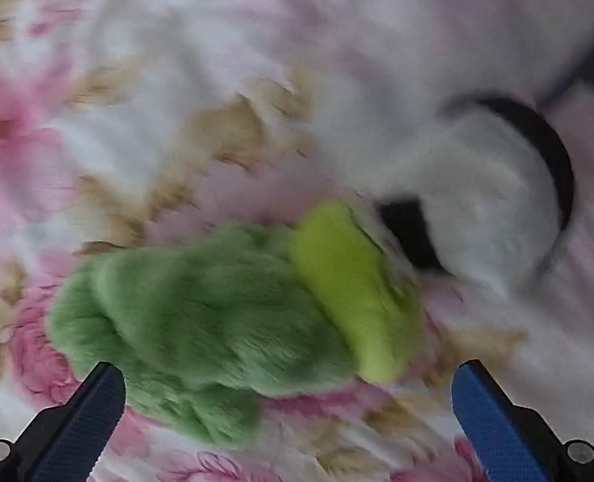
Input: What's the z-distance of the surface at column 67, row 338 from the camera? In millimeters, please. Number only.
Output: 126
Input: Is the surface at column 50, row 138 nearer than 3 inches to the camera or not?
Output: nope
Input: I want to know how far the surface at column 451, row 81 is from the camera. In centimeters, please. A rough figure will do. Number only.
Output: 16
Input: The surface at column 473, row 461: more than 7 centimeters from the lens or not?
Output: yep
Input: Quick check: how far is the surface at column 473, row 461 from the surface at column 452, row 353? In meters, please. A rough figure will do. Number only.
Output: 0.05
